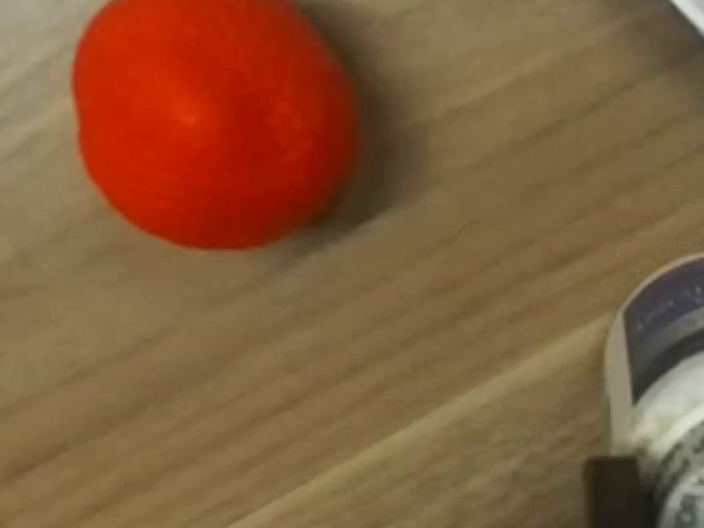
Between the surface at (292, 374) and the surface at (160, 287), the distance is 1in.
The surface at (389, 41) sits 9in from the camera.
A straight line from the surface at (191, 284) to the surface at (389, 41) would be 2in long.
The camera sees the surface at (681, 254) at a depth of 9in.
